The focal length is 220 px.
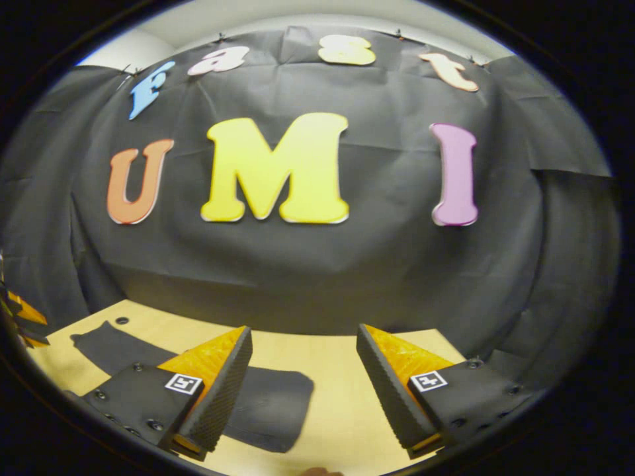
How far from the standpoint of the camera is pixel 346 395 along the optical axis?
0.313m

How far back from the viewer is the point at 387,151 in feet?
1.525

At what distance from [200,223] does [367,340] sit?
51.3 centimetres

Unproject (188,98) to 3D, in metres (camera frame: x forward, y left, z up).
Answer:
(0.445, 0.406, 0.530)

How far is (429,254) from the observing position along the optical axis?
0.496 m

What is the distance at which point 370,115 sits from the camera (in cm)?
46.4

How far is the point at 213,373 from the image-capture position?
70 millimetres

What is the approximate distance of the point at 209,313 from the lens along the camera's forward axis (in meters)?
0.546

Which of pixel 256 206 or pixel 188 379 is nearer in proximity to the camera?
pixel 188 379

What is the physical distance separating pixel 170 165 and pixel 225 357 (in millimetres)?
624

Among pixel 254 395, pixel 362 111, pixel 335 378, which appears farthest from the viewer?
pixel 362 111

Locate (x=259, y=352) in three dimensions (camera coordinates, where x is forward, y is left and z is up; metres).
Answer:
(0.459, 0.145, -0.339)

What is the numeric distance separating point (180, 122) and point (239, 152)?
27.6 centimetres

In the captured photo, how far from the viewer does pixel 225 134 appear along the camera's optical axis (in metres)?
0.461

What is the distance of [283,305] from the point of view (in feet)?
1.727

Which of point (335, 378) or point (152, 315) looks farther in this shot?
point (152, 315)

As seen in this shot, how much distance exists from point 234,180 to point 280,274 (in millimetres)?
288

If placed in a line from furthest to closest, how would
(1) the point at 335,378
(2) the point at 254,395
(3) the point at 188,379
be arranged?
(1) the point at 335,378
(2) the point at 254,395
(3) the point at 188,379

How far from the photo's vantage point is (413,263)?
49.9cm

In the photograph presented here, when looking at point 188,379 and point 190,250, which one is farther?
point 190,250

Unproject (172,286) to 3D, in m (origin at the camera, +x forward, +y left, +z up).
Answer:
(0.515, 0.438, -0.167)

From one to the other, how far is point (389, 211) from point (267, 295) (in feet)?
1.262

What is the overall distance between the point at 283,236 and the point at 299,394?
400 millimetres
